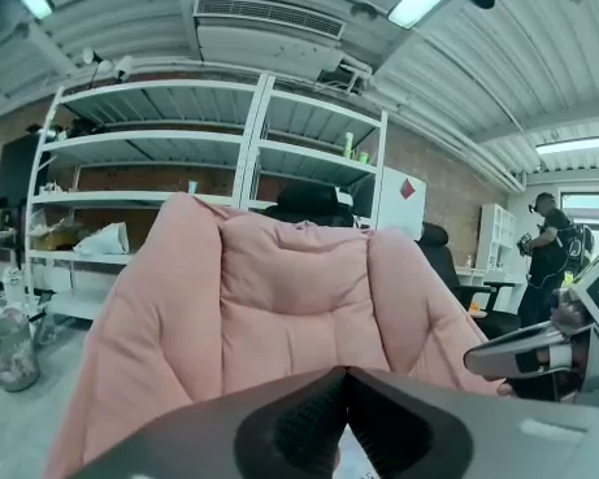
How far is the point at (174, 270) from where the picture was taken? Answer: It's 0.29 m away.
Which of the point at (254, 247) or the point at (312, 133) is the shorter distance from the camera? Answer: Going with the point at (254, 247).
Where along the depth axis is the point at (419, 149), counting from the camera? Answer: Its depth is about 2.37 m.
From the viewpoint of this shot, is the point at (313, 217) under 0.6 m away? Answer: nope
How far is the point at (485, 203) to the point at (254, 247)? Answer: Best guess: 4.18 m.
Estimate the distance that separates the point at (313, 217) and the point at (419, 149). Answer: Best guess: 2.30 m.
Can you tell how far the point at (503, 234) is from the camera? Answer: I'd say 2.38 m.
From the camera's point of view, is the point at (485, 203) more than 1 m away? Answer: yep
